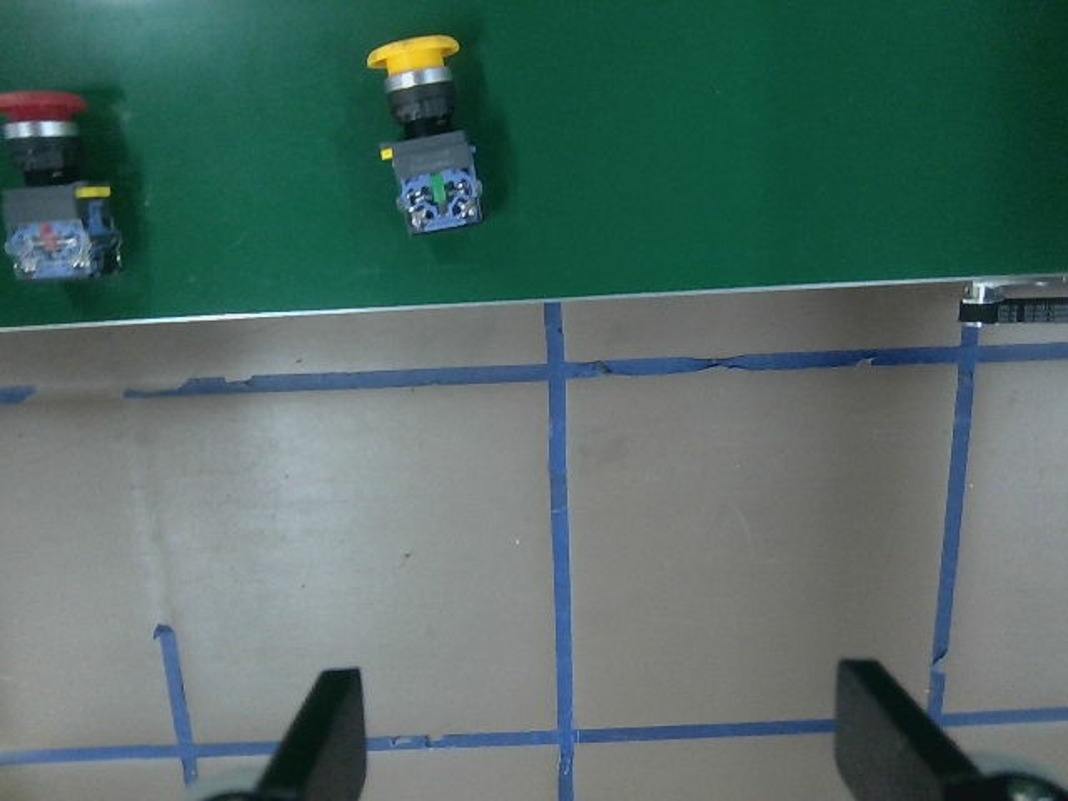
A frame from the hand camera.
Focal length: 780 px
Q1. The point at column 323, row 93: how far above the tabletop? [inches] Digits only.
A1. 2.7

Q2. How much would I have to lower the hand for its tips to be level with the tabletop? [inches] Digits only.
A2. 11.7

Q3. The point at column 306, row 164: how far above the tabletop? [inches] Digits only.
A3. 2.7

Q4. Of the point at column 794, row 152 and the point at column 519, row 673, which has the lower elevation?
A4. point at column 519, row 673

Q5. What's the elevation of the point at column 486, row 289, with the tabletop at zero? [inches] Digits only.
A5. 2.9

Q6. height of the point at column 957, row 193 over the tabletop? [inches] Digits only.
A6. 2.8

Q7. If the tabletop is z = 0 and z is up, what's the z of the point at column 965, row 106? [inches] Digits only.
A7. 2.8

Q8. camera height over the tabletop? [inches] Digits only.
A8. 17.4

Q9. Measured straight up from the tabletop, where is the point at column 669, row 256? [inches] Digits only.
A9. 2.9

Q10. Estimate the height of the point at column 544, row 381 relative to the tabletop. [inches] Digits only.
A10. 0.0

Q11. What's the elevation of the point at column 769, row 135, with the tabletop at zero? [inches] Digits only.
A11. 2.8

